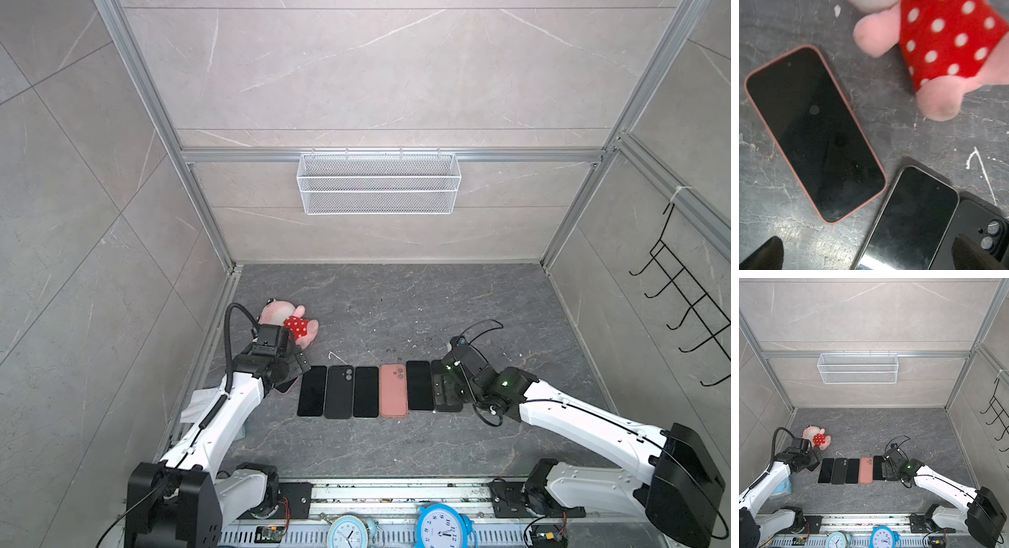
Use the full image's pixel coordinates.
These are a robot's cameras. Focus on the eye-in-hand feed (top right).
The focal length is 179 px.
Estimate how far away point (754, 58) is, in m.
0.168
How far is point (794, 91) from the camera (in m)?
0.167
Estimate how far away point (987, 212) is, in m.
0.202
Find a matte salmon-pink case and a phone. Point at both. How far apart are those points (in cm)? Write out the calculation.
Matte salmon-pink case: pixel (861, 202), depth ≈ 17.7 cm
Phone: pixel (815, 133), depth ≈ 17.0 cm
Difference across the image ≈ 7.7 cm
Depth difference = 17.7 - 17.0 = 0.7 cm
Total distance = √(difference across the image² + depth difference²) = √(7.7² + 0.7²) = 7.7 cm
